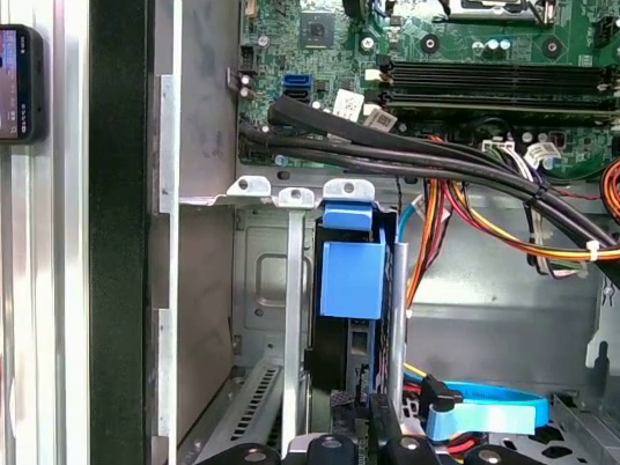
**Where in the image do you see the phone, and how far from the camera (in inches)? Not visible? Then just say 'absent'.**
(x=2, y=83), 12 inches

